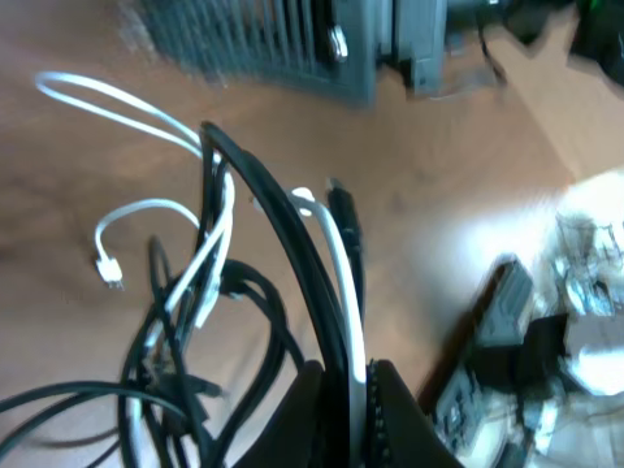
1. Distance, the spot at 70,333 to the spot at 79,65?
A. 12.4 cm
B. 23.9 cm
B
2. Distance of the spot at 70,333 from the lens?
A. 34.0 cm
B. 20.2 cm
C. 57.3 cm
A
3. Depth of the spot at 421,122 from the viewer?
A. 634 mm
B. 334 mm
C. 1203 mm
A
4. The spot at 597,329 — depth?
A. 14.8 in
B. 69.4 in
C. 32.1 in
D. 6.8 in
A
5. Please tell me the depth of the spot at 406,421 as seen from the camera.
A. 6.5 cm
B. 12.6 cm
A
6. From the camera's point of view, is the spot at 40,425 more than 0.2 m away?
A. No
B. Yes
B
